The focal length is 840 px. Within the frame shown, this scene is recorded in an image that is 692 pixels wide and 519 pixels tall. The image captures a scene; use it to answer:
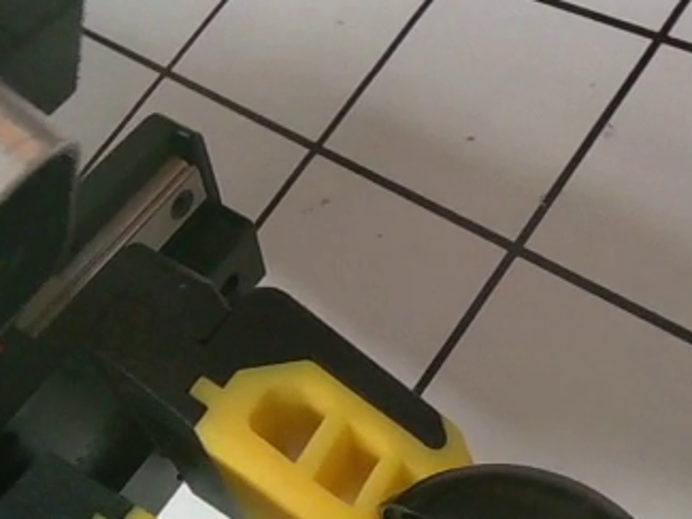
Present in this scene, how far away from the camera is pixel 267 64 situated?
381 millimetres

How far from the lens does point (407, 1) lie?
36.6 centimetres

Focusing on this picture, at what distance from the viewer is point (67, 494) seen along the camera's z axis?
0.388 feet

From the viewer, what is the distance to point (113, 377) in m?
0.131

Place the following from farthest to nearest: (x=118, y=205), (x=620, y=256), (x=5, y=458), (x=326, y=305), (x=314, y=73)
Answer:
(x=314, y=73), (x=326, y=305), (x=620, y=256), (x=118, y=205), (x=5, y=458)

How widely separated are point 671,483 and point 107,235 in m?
0.181

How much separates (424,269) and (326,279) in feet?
0.127

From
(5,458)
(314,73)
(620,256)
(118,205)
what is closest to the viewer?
(5,458)

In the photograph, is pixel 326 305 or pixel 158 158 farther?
pixel 326 305

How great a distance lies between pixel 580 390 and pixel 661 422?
0.027 meters

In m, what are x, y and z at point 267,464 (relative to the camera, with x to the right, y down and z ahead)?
(-0.012, 0.031, 0.126)

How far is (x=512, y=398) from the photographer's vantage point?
27.0 cm

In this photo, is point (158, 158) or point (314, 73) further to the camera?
point (314, 73)

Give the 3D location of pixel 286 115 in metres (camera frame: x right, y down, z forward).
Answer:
(-0.025, -0.061, 0.363)

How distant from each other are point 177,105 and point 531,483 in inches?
12.38

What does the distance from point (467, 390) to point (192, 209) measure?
0.484ft

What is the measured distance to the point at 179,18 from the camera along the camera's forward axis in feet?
1.372

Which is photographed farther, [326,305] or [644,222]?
[326,305]

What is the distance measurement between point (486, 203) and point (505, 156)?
0.020 metres

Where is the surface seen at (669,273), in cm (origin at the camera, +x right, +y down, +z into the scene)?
(10.6, 0.4, 26.8)

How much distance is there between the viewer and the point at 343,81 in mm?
359

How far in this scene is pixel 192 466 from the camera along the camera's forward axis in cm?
14.2

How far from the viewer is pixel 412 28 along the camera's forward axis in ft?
1.176
